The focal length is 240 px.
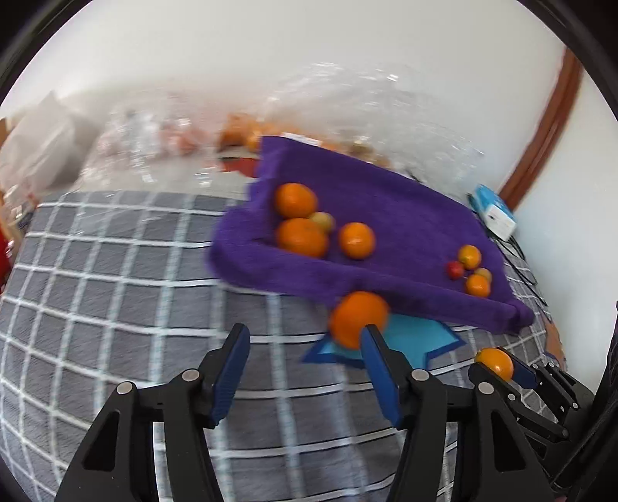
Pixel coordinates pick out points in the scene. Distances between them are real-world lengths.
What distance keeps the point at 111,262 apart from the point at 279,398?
17.3 cm

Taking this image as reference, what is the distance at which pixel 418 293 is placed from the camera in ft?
0.60

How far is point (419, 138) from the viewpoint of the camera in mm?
346

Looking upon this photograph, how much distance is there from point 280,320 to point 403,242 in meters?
0.18

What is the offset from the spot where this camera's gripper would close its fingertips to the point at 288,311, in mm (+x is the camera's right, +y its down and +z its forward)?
(-12, -2, 46)

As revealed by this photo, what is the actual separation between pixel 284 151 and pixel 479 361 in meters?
0.30

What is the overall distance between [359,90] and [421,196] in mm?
201

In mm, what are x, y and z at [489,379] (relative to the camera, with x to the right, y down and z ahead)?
(136, 82, 122)

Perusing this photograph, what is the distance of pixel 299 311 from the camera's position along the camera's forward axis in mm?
179

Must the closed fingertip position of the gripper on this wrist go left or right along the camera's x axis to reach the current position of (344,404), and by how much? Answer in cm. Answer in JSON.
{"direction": "right", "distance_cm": 2.7}

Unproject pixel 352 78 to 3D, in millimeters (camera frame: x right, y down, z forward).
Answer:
(71, -284, 266)

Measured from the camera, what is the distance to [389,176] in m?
0.31

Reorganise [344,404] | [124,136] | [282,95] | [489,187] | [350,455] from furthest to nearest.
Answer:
[489,187] > [282,95] > [124,136] > [344,404] > [350,455]

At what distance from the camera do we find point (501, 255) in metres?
0.27

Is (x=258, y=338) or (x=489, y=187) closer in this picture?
(x=258, y=338)

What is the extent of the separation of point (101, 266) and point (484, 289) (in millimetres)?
398

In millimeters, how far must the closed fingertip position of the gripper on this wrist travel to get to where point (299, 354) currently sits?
38

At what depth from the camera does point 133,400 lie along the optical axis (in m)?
0.05

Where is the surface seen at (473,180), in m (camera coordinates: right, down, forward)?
(0.455, -0.239, 0.492)

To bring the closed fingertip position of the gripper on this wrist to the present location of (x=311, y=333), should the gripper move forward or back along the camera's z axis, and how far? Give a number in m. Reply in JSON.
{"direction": "forward", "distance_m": 0.040}

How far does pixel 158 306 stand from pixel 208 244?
0.225 feet

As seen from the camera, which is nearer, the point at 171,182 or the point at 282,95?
the point at 171,182

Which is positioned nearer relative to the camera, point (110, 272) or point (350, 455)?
point (350, 455)

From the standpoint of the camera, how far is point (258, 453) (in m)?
0.11

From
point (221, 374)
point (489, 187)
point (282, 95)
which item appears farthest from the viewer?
point (489, 187)

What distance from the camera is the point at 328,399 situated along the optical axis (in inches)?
5.57

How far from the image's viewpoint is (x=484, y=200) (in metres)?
0.43
